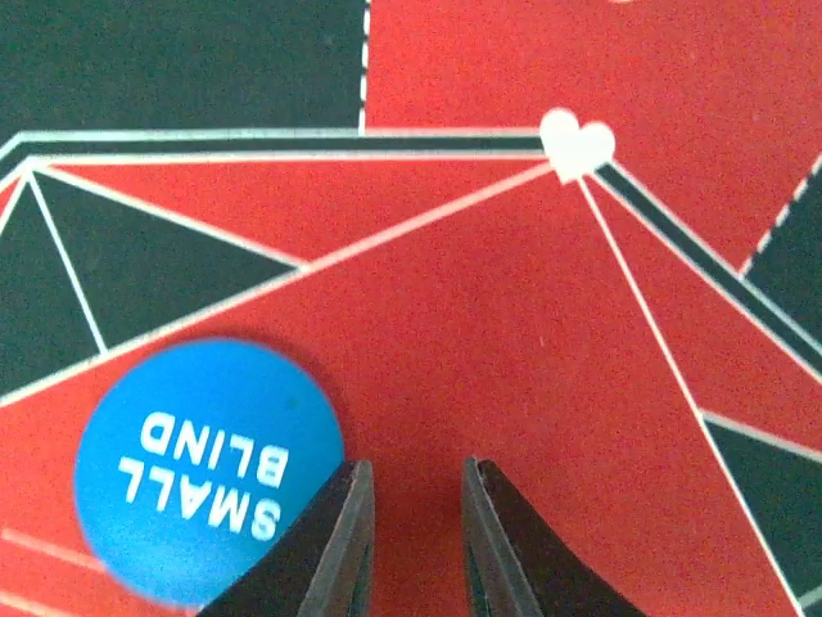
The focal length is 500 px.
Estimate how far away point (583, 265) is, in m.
0.105
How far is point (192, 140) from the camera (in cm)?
10.3
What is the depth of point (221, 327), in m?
0.099
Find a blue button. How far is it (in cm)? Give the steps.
Position in the image: (207, 450)
Edges: (108, 569), (283, 357)
Size in the image = √((283 − 108)² + (569 − 357)²) = 275 px
Real size ≈ 4.9 cm
Distance = focal length × real size / size in the image = 500 × 4.9 / 275 = 8.9 cm
